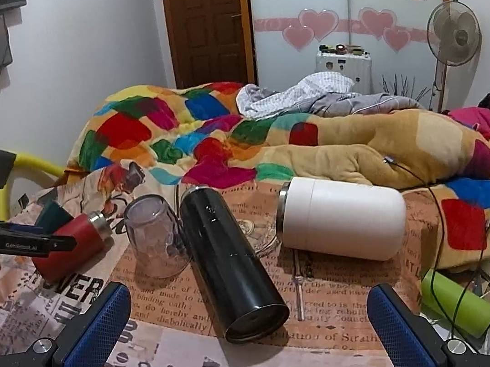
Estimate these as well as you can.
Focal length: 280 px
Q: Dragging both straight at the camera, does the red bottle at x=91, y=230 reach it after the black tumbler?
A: Yes
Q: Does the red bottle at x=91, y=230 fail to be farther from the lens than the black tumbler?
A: No
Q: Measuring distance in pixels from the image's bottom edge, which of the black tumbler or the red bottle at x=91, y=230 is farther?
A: The red bottle
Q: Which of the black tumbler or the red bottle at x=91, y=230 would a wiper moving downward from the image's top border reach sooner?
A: The red bottle
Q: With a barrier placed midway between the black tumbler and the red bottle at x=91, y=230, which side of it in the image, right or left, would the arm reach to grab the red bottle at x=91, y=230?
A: Left
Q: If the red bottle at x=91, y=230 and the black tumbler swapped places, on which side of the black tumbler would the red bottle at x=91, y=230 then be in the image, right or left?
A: Right
